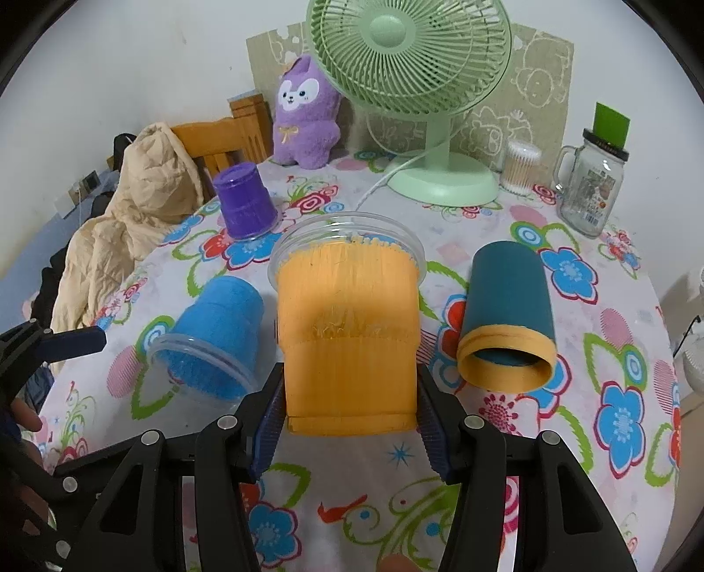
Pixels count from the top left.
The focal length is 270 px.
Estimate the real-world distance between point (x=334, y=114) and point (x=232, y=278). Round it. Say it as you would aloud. Thirty-six centimetres
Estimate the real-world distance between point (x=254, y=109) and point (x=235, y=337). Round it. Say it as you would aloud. Fifty centimetres
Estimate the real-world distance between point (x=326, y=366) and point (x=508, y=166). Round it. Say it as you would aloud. Forty centimetres
